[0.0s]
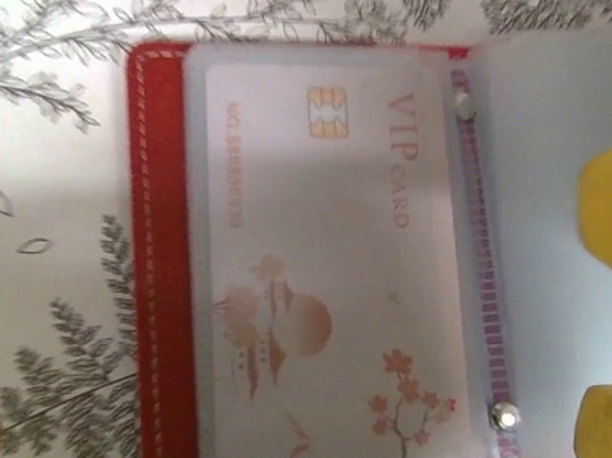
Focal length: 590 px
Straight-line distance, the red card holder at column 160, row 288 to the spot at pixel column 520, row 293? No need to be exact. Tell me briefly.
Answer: approx 8 centimetres
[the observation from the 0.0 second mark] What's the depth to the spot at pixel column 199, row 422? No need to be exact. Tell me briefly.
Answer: Estimated at 12 centimetres.
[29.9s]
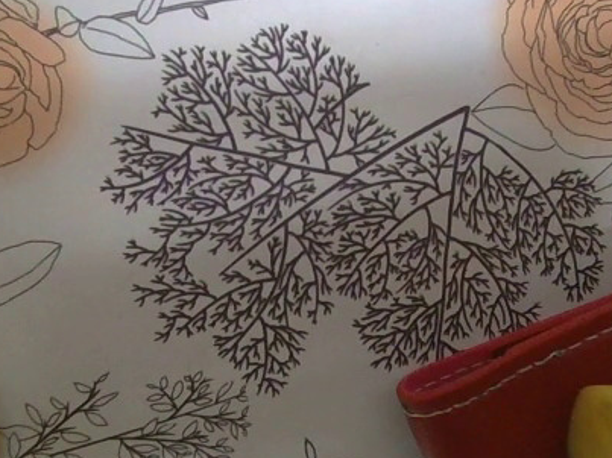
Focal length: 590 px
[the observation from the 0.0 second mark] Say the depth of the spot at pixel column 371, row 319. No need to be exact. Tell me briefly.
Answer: Close to 13 centimetres.
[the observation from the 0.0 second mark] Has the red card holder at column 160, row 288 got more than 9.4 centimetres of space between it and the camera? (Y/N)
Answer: Y
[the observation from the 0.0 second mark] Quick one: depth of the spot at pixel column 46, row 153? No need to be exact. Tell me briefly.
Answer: 13 centimetres, roughly.
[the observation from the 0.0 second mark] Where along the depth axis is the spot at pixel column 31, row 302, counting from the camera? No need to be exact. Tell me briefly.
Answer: Approximately 12 centimetres.
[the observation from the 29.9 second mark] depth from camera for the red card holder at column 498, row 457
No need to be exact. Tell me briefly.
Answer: 10 centimetres.
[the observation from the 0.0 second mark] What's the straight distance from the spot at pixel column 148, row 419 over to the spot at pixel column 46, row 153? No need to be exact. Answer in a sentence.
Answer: That's roughly 6 centimetres.
